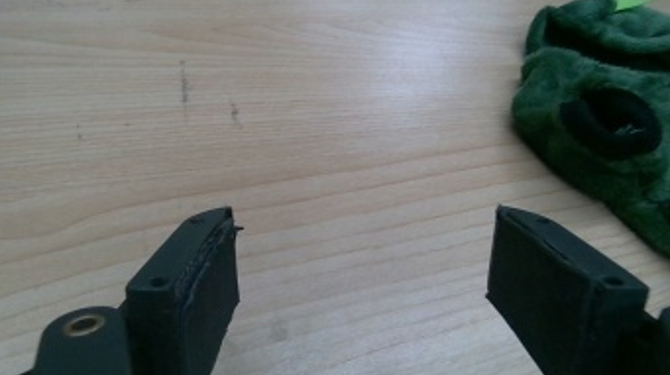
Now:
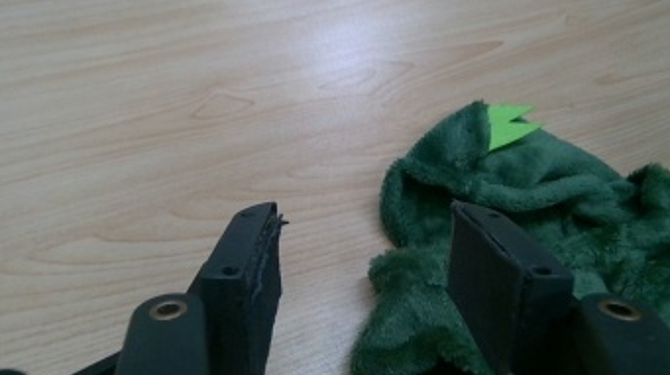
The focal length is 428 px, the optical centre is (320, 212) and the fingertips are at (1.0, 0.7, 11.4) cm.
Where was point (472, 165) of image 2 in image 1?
[601, 17]
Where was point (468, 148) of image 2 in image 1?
[599, 8]
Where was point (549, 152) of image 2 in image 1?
[662, 16]
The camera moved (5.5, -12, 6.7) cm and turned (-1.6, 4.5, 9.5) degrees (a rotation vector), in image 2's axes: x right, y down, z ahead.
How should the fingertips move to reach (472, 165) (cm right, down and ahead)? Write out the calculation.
Same point in image 1: (601, 17)
Lens distortion: small
With the camera's turn undone = (601, 17) rotated by (1.6, -4.5, -9.5) degrees = (524, -29)
Parallax in y = -29 - 165 = -194 px
Pixels from centre = -29 - 212 = -241 px
Depth = (focal length × move down - pixels from centre × move ahead) / parallax = (428 × (-12) - (-241) × 6.7) / (-194) = (-5136 - (-1614.7)) / (-194) = -3521.3 / (-194) = 18.2 cm
Right of the camera = (x - centre x) × depth / focal length = (472 - 320) × 18.2 / 428 = 6.5 cm
Down from the camera = (y - centre y) × depth / focal length = (165 - 212) × 18.2 / 428 = -2.0 cm
From the fingertips = (right, down, depth) - fingertips = (6.5, -2.0, 18.2) - (1.0, 0.7, 11.4) = (5.5, -2.7, 6.8) cm
Would closing now pinch that exact spot? no
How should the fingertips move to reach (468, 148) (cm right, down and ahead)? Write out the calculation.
Same point in image 1: (599, 8)
Lens distortion: small
With the camera's turn undone = (599, 8) rotated by (1.6, -4.5, -9.5) degrees = (521, -37)
Parallax in y = -37 - 148 = -185 px
Pixels from centre = -37 - 212 = -249 px
Depth = (focal length × move down - pixels from centre × move ahead) / parallax = (428 × (-12) - (-249) × 6.7) / (-185) = (-5136 - (-1668.3)) / (-185) = -3467.7 / (-185) = 18.7 cm
Right of the camera = (x - centre x) × depth / focal length = (468 - 320) × 18.7 / 428 = 6.5 cm
Down from the camera = (y - centre y) × depth / focal length = (148 - 212) × 18.7 / 428 = -2.8 cm
From the fingertips = (right, down, depth) - fingertips = (6.5, -2.8, 18.7) - (1.0, 0.7, 11.4) = (5.5, -3.5, 7.3) cm
Would closing now pinch that exact spot? no
